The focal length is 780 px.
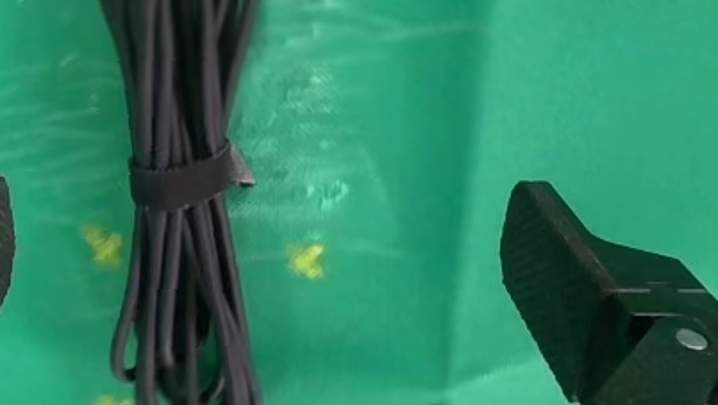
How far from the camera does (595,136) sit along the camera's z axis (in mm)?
234

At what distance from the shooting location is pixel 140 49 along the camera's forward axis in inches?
7.89

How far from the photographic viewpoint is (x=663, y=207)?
24.3 centimetres

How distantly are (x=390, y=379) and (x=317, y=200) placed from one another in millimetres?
64

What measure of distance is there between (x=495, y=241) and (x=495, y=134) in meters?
0.033

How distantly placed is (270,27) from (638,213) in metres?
0.119

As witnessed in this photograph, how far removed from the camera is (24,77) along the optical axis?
215 millimetres

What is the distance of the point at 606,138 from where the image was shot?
235mm

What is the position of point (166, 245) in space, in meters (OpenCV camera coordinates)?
(-0.056, 0.012, 0.220)

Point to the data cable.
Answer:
(181, 165)

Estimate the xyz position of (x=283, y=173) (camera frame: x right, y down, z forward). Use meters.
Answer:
(-0.023, -0.009, 0.230)

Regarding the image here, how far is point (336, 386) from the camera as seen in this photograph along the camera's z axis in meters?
0.253

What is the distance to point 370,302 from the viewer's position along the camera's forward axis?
245mm

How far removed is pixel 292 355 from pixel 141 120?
0.091m

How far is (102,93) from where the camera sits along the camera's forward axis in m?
0.218
